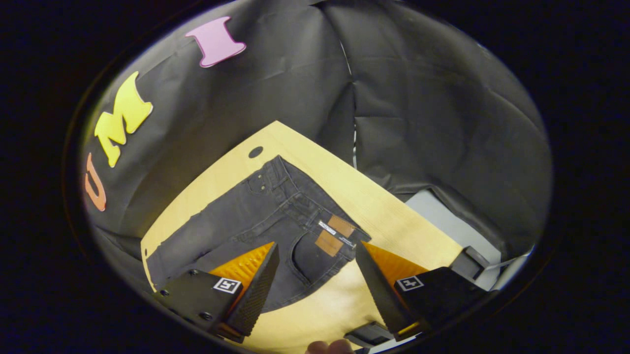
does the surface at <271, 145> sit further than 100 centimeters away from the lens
no
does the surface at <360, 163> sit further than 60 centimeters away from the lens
yes
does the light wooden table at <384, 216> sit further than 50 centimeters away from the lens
no
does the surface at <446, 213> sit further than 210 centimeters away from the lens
no
